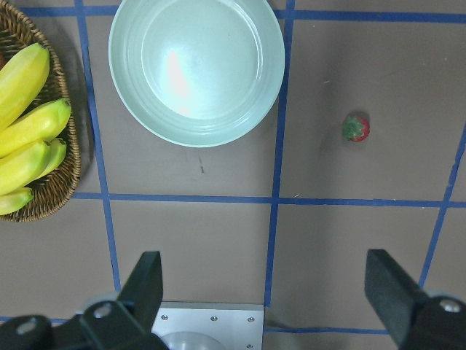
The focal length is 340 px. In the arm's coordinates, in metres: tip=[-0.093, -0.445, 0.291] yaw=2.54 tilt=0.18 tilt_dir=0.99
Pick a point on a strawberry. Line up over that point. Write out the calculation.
Strawberry: pixel (357, 127)
Where the gripper would land: (252, 123)
Error right in the image ≈ 0.126 m
Error up in the image ≈ -0.007 m
Image right, in the arm's axes = (cos(yaw), sin(yaw)) = (cos(2.54), sin(2.54)) = (-0.824, 0.566)
Image up, in the arm's axes = (-sin(yaw), cos(yaw)) = (-0.566, -0.824)
Move = error right × image right + error up × image up = 0.126 × (-0.824, 0.566) + (-0.007) × (-0.566, -0.824) = (-0.100, 0.077) m
New position = tip + move = (-0.093, -0.445) + (-0.100, 0.077) = (-0.193, -0.368) m
Length of the move = √((-0.100)² + 0.077²) = 0.126 m
Already lined up (within 0.02 m)? 0.126 ≥ 0.02, so no
